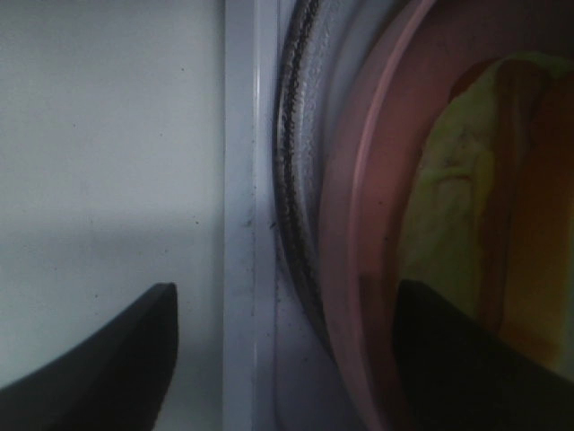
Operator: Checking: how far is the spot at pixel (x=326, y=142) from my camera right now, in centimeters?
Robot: Its depth is about 15.5 cm.
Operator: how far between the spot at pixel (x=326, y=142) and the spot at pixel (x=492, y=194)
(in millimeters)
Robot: 71 mm
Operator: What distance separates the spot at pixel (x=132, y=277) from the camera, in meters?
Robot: Depth: 0.178 m.
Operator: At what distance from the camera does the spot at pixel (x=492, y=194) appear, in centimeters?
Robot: It's roughly 17.4 cm from the lens.
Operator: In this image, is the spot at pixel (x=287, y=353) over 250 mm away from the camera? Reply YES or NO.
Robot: NO
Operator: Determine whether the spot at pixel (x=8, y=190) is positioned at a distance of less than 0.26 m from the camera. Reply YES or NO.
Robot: YES
